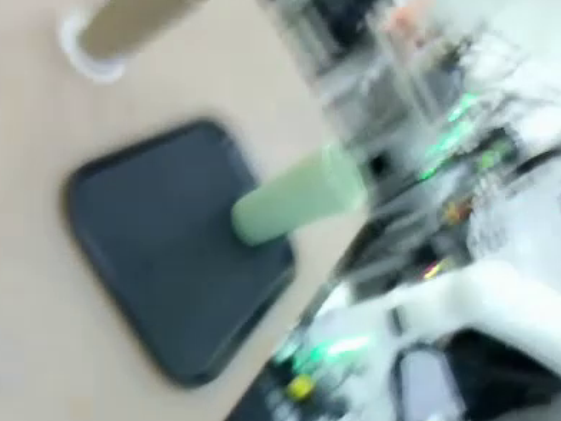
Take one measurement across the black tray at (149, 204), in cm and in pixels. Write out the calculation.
True size ≈ 26.2 cm
Edges: (131, 146), (240, 343)
Size in the image = √((240 − 131)² + (343 − 146)²) = 225 px
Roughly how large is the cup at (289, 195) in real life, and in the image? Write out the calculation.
True size ≈ 17.8 cm
Edges: (233, 217), (359, 170)
Size in the image = √((359 − 233)² + (217 − 170)²) = 134 px
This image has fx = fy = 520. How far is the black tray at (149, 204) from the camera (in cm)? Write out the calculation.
Distance from the camera = focal length × true size ÷ size in the image = 520 × 26.2 ÷ 225 = 60.6 cm
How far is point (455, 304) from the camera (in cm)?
90.8
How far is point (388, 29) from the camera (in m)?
2.039
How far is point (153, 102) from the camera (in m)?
0.629
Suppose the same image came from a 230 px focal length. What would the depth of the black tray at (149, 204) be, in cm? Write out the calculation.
Distance from the camera = focal length × true size ÷ size in the image = 230 × 26.2 ÷ 225 = 26.8 cm
